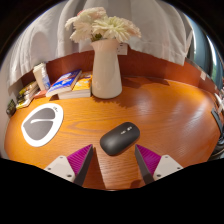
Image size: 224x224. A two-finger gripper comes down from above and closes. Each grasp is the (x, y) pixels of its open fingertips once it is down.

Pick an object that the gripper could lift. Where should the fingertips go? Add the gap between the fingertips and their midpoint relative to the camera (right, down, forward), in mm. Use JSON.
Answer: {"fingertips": [[111, 128], [130, 150]], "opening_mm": 78, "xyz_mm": [20, 68, 211]}

